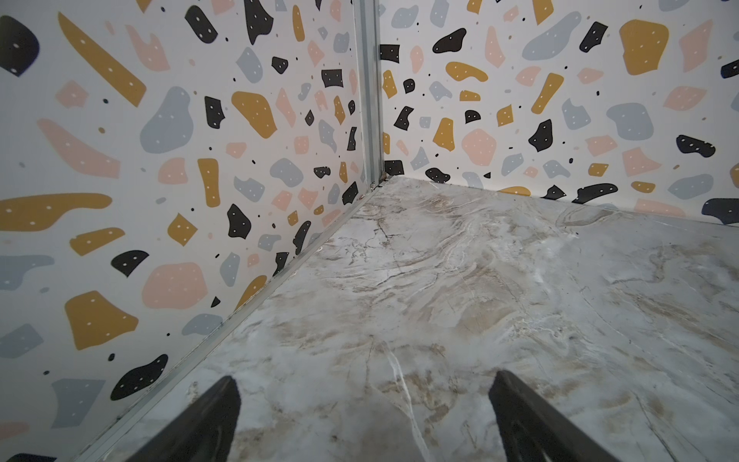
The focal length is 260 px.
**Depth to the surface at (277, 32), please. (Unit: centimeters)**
Relative to the camera, the surface at (277, 32) sits at a depth of 32.0 centimeters.

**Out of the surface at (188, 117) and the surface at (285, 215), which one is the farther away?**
Of the surface at (188, 117) and the surface at (285, 215), the one farther from the camera is the surface at (285, 215).

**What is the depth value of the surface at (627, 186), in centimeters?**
The distance from the camera to the surface at (627, 186) is 38.8 centimeters.

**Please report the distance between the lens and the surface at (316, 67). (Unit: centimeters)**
The range from the camera to the surface at (316, 67) is 38.3 centimeters.

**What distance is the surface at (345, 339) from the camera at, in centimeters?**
The surface at (345, 339) appears at a camera distance of 24.5 centimeters.

